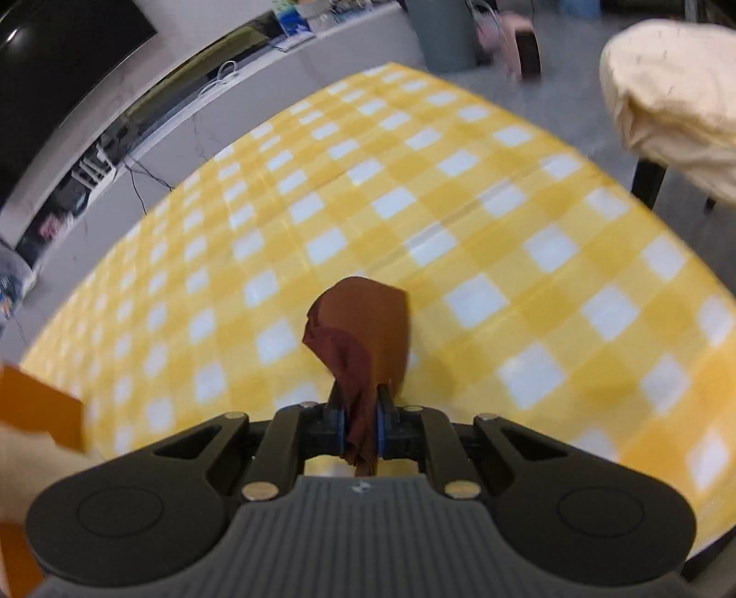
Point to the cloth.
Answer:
(362, 331)

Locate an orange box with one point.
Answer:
(32, 410)

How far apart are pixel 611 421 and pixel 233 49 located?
5.392 ft

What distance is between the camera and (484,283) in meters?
0.192

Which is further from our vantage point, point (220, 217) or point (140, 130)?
point (140, 130)

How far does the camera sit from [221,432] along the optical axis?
0.076 m

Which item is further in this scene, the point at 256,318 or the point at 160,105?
the point at 160,105

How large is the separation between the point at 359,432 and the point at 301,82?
1365 mm

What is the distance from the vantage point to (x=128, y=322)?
1.034 ft

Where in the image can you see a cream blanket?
(666, 101)

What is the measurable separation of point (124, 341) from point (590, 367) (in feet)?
1.324

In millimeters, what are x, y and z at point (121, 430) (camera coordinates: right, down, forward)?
(-223, 111, 245)

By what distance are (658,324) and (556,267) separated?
0.073 metres

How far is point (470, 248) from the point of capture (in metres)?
0.206

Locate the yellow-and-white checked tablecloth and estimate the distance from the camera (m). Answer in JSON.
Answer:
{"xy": [505, 257], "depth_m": 0.195}

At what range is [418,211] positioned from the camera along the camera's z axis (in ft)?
0.774

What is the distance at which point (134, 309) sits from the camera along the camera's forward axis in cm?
32.1

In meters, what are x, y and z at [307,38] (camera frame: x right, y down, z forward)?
(-0.216, -1.046, 1.012)

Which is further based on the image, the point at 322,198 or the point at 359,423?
the point at 322,198

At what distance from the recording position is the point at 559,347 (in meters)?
0.159

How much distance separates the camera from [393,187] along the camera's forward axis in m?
0.257
